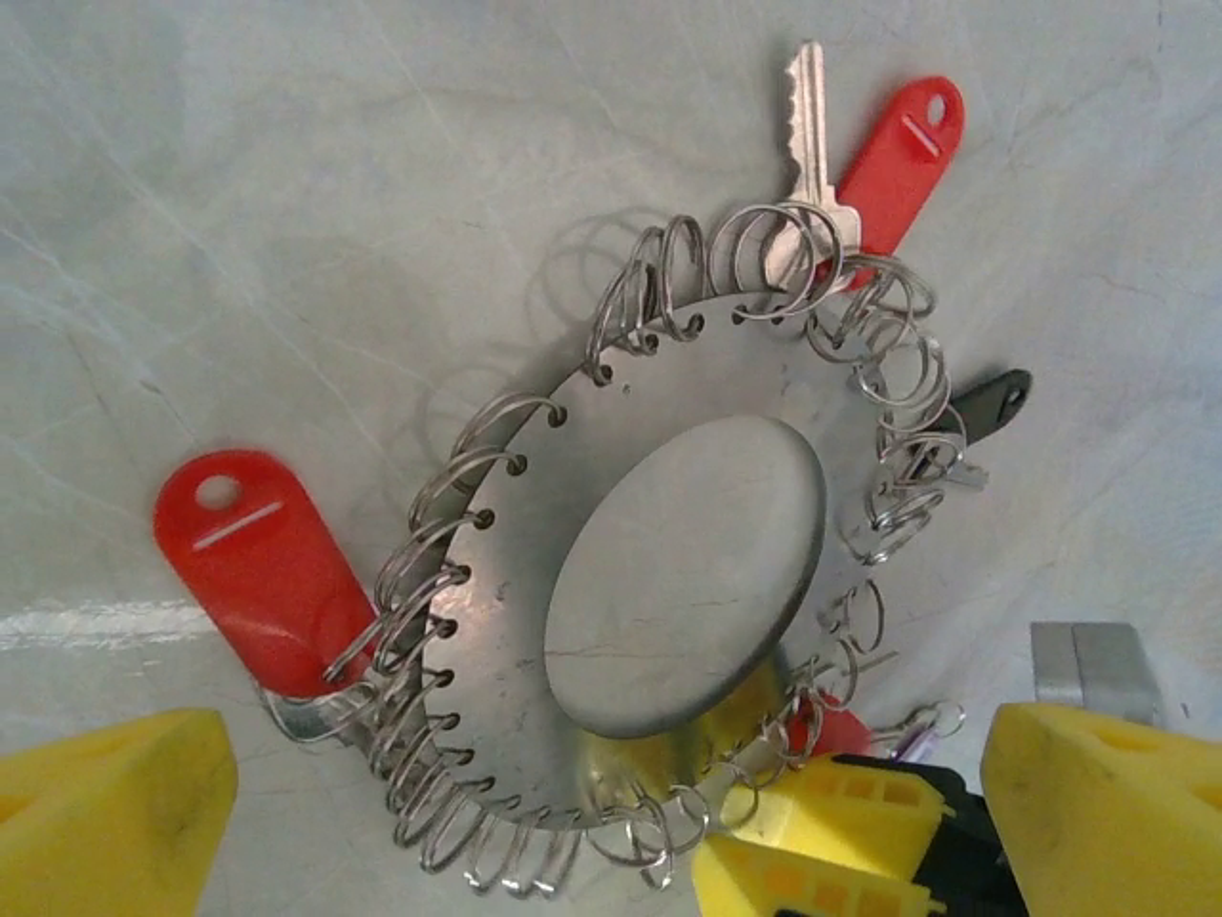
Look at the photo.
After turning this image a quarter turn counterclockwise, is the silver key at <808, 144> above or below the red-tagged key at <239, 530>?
above
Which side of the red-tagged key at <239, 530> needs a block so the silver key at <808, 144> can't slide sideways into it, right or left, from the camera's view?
right
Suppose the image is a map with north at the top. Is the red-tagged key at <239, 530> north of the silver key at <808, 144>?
no
